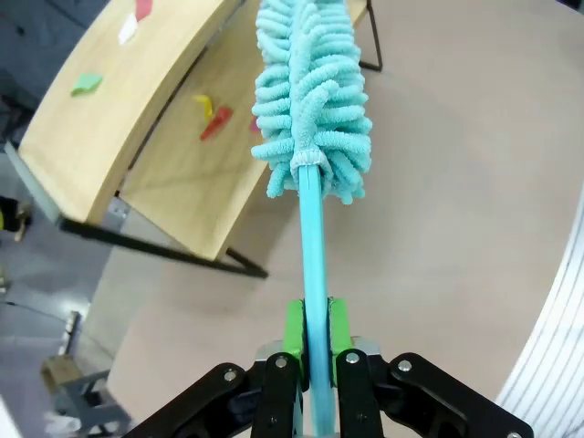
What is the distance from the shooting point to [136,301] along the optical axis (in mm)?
1652

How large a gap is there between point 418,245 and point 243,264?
26.9 centimetres

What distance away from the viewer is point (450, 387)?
3.27 inches

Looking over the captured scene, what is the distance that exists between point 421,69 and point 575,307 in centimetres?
52.9

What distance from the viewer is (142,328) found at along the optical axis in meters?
0.560

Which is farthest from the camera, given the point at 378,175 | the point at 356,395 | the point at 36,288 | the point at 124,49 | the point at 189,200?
the point at 36,288

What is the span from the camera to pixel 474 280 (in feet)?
1.347

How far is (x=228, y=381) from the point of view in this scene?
9.4 cm

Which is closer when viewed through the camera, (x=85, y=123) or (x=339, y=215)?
(x=85, y=123)

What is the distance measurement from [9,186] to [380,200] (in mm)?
3776

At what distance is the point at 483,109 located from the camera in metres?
0.455

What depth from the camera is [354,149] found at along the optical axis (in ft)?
0.475

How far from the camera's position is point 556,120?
40.9 centimetres

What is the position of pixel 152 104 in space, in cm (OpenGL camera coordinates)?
(-9.7, 8.3, -20.2)

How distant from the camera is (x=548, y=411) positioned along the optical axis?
415 millimetres

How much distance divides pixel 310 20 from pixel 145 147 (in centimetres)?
36.6

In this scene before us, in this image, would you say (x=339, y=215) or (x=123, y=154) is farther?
(x=339, y=215)

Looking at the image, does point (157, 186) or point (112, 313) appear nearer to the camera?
point (157, 186)

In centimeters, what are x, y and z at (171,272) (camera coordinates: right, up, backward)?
(-22.3, -8.4, -56.5)

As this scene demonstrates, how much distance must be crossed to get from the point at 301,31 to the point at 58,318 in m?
2.532

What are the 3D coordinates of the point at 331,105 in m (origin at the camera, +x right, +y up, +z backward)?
(0.017, 0.056, -0.147)

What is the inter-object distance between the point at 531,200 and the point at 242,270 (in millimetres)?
431

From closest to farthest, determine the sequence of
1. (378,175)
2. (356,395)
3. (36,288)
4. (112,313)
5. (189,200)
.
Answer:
(356,395) → (189,200) → (378,175) → (112,313) → (36,288)
